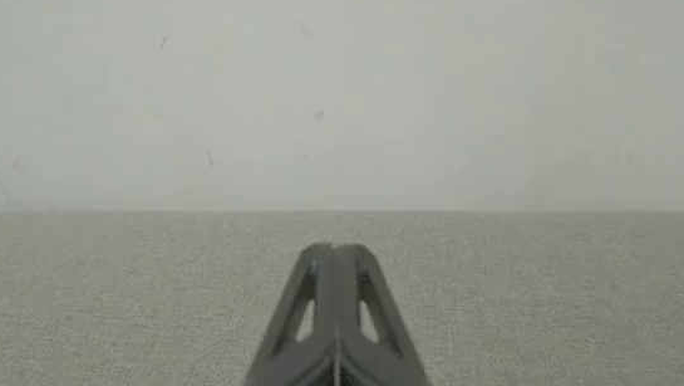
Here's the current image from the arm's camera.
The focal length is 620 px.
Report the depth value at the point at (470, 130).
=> 61.7 cm
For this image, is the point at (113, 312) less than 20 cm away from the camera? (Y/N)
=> N
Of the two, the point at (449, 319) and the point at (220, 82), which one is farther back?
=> The point at (220, 82)
